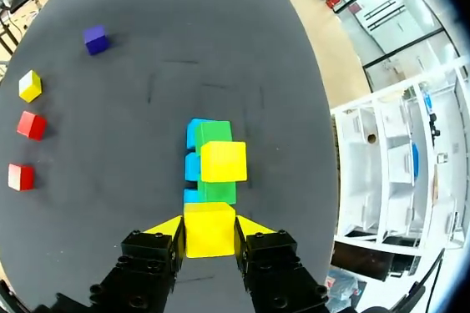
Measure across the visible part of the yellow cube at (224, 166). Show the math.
Real size ≈ 2.9 cm
Endpoints: (224, 142), (224, 181)
Size in pixels = 181 - 142 = 39 px
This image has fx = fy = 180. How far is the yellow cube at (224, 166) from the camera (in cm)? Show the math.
Depth = focal length · real size / size in pixels = 180 · 2.9 / 39 = 13.4 cm
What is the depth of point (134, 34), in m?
0.204
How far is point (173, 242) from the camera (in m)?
0.072
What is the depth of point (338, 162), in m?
1.249
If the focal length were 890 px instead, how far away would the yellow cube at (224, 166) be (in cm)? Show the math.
Depth = focal length · real size / size in pixels = 890 · 2.9 / 39 = 66.2 cm
